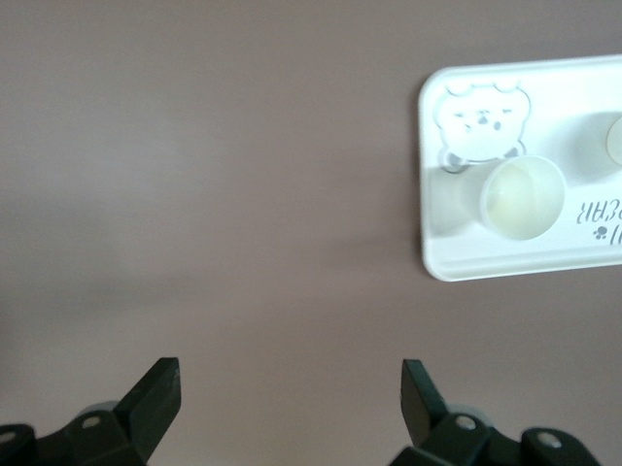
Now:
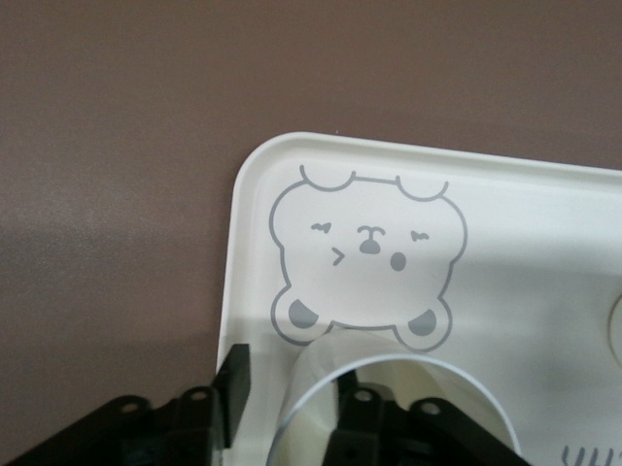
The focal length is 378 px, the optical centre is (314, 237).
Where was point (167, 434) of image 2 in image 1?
on the gripper
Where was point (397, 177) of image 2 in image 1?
[493, 82]
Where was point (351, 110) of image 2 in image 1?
[466, 50]
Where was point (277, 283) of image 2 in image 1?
[440, 146]
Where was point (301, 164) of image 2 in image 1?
[446, 85]
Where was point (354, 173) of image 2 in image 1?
[472, 84]
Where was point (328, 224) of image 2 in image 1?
[462, 113]
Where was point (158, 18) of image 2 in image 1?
[364, 19]
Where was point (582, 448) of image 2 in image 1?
[591, 202]
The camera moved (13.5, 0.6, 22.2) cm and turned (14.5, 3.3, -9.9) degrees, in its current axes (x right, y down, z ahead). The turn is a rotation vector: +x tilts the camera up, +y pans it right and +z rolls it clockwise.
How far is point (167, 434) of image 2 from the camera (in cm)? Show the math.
Match in image 1: it moves with the camera, so can't triangulate
Estimated depth ≈ 9.2 cm
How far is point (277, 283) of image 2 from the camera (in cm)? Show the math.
Match in image 1: (440, 146)
Lens distortion: small
Corrected for the turn = (440, 146) rotated by (-14.5, -3.3, 9.9) degrees = (419, 264)
Parallax in x = 419 - 277 = 142 px
Pixels from centre = 419 - 314 = 105 px
Depth = (focal length * move right - pixels from centre * move ahead) / parallax = (378 * 13.5 - 105 * 22.2) / 142 = (5103 - 2331) / 142 = 2772 / 142 = 19.5 cm
